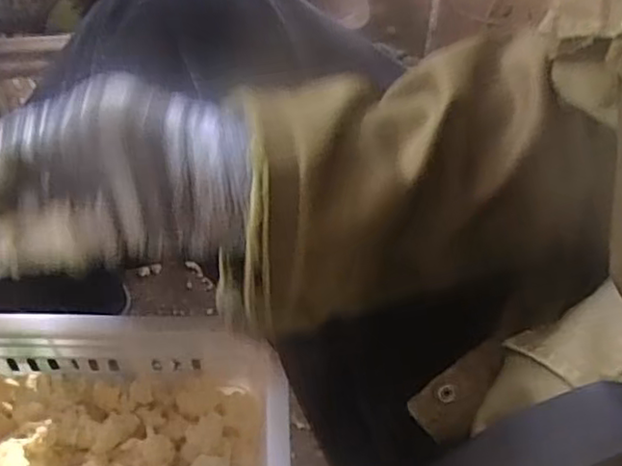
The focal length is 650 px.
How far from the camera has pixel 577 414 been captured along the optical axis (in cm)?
26.8

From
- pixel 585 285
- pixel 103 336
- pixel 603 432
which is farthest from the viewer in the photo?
pixel 103 336

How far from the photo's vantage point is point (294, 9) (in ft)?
1.286

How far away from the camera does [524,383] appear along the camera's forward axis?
292 mm

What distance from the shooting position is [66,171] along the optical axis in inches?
10.51

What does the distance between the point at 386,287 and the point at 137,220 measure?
0.137 metres

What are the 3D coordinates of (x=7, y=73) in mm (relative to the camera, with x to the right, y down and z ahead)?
(-323, -168, 670)

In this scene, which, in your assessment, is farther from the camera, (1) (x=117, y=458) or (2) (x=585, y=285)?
(1) (x=117, y=458)

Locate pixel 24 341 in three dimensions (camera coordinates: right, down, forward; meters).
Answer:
(-0.229, 0.087, 0.503)

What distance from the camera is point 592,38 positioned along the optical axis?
0.977ft

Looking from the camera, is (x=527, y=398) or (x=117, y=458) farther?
(x=117, y=458)

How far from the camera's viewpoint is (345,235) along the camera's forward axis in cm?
28.3

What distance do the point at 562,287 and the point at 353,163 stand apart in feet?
0.535

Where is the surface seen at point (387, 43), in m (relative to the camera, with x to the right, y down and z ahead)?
(0.126, -0.319, 1.107)

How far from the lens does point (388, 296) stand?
350 mm

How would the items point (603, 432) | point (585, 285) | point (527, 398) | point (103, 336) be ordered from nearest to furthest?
1. point (603, 432)
2. point (527, 398)
3. point (585, 285)
4. point (103, 336)

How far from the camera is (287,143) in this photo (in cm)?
27.3

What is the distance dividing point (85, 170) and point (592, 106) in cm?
22.7

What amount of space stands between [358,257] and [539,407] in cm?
10.0

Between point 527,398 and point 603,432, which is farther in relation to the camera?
point 527,398

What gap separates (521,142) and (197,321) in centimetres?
28.9

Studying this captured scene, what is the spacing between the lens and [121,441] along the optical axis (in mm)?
536
